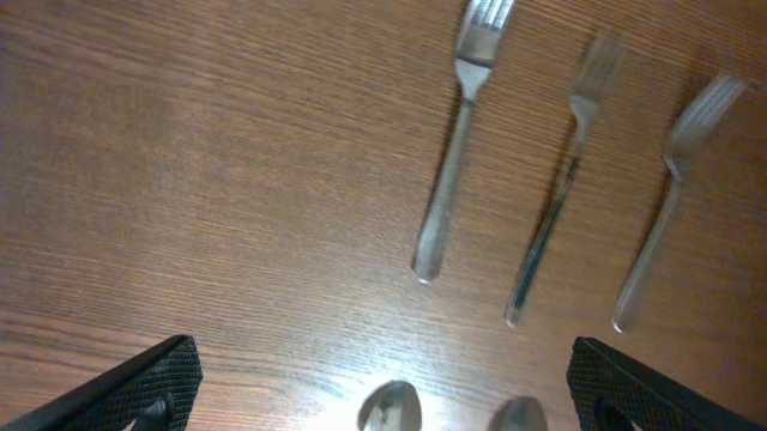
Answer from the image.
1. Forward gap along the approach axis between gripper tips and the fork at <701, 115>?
202 millimetres
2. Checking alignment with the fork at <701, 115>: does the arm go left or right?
right
